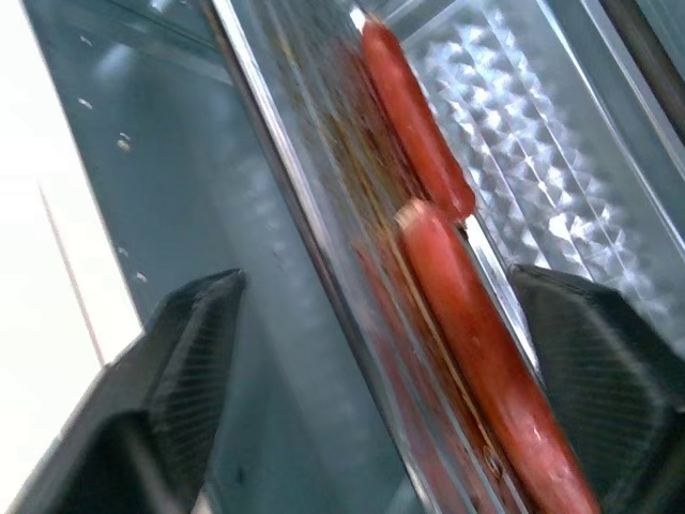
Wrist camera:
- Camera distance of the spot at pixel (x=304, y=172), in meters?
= 0.091
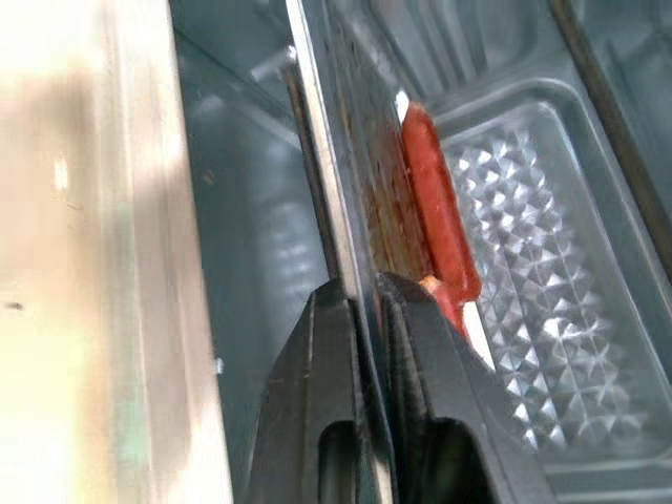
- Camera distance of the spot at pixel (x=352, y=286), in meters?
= 0.079
